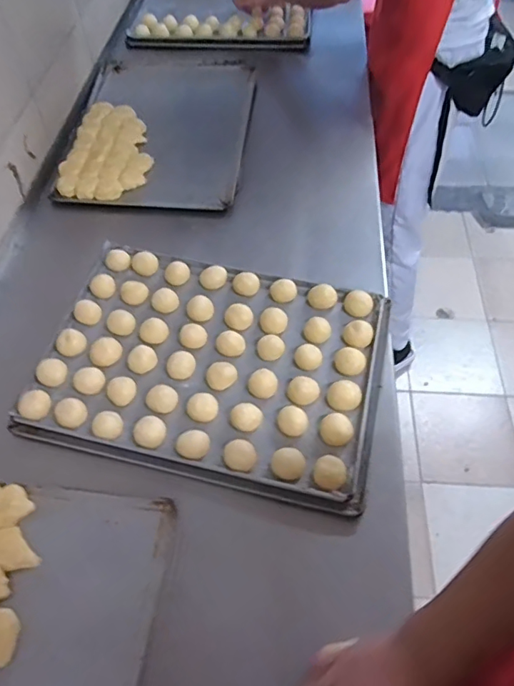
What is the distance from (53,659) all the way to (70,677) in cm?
2.4

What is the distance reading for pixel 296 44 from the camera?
123.0 centimetres

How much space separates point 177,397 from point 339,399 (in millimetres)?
208

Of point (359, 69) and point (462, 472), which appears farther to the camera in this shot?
point (462, 472)

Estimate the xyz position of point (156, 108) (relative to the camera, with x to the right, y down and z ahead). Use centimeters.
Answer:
(-20.9, -48.8, 105.3)

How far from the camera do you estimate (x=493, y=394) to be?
1.641 metres

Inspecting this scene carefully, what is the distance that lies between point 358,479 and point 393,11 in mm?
992

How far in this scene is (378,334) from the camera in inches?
27.70

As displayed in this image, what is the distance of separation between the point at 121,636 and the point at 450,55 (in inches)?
46.21

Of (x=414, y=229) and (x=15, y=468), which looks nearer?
(x=15, y=468)

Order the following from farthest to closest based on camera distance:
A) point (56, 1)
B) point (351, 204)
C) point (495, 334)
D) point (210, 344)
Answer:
1. point (495, 334)
2. point (56, 1)
3. point (351, 204)
4. point (210, 344)

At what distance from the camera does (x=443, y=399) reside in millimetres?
1610

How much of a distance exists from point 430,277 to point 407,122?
835 mm

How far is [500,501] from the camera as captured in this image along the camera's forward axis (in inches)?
55.38

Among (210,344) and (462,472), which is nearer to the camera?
(210,344)

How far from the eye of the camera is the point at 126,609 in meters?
0.531

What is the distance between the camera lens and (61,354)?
700mm

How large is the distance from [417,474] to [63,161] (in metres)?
1.205

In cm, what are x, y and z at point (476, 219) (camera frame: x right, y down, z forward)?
(92.9, -52.4, 213.9)

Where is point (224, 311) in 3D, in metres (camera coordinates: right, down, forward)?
(-0.048, -0.046, 0.746)

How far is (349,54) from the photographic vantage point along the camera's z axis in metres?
1.290

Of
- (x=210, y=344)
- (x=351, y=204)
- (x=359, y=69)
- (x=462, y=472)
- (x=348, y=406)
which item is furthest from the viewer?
(x=462, y=472)

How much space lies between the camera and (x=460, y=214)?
213.0cm
